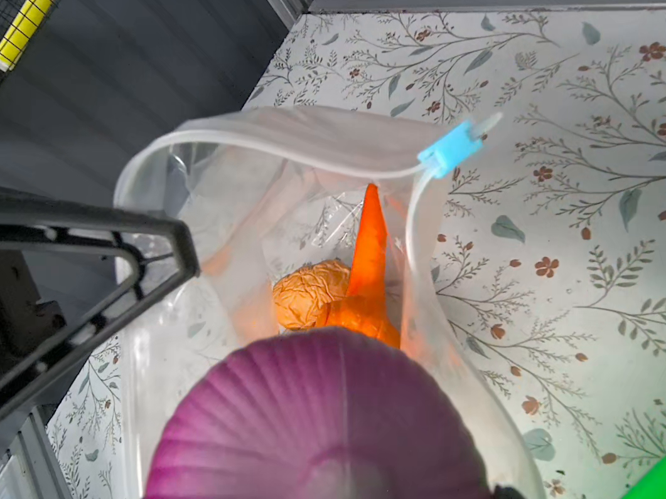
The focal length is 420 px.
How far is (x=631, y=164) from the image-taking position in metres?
0.327

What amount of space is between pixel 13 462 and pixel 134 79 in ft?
1.810

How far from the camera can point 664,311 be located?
0.908 feet

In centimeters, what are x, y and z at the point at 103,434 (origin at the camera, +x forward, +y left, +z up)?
(52.7, 29.0, -22.0)

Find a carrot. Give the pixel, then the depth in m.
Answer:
(371,257), 0.366 m

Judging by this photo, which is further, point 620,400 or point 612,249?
point 612,249

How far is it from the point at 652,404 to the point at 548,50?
309mm

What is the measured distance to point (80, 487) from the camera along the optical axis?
511 mm

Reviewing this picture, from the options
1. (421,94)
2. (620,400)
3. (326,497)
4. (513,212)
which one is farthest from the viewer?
(421,94)

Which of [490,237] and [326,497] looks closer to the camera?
[326,497]

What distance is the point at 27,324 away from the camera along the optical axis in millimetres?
132

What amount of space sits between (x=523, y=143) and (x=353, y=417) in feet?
1.221

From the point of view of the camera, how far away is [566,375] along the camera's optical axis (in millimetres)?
291

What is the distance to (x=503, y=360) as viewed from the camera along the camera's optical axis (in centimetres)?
31.7

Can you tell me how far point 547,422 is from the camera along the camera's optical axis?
285mm

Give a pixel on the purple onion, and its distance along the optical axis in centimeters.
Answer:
[276, 425], 7.4 centimeters

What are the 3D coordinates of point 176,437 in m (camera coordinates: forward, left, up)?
(0.077, 0.029, -0.033)

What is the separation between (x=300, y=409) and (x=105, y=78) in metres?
0.635

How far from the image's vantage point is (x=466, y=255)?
36.9 centimetres
